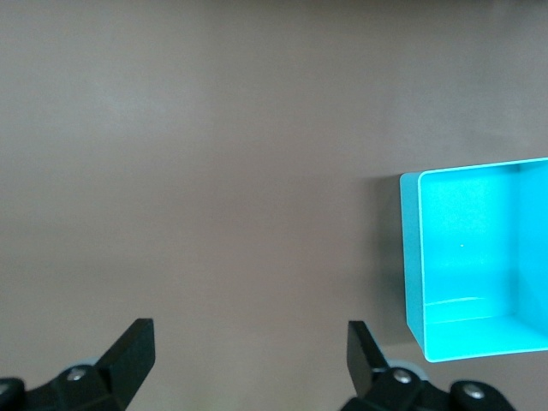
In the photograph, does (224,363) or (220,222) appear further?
(224,363)

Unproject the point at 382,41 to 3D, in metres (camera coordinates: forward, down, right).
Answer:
(0.566, -0.285, 0.183)

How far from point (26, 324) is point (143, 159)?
401 mm

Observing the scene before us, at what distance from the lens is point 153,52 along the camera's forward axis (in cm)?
56.5

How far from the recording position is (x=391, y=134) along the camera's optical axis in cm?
59.1

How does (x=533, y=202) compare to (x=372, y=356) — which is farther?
(x=533, y=202)

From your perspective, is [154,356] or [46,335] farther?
[46,335]

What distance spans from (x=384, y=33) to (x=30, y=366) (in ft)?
3.006

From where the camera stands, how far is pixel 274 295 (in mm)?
635

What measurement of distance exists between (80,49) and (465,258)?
2.592 ft

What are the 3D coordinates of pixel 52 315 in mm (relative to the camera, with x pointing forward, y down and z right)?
(636, 211, -434)

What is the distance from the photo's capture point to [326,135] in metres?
0.590

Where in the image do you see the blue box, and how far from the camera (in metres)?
[411, 258], 0.584 metres

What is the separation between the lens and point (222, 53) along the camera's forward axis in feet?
1.858

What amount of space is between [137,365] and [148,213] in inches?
20.11

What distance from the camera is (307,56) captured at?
22.40 inches

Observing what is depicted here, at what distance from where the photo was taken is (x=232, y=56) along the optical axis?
568 mm

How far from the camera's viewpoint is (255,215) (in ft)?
2.001
